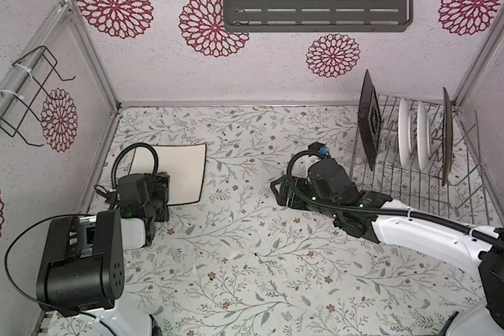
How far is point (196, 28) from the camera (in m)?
1.06
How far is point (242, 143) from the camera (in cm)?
114.0
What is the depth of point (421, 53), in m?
1.14
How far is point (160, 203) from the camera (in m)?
0.88
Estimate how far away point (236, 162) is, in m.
1.09
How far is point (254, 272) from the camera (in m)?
0.88
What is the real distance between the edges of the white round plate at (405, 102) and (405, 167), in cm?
17.9
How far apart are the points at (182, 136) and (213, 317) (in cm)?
54.7
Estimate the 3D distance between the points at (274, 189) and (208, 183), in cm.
28.6
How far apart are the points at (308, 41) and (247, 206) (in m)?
0.52
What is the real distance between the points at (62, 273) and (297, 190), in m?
0.44
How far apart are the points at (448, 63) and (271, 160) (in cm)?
65.1
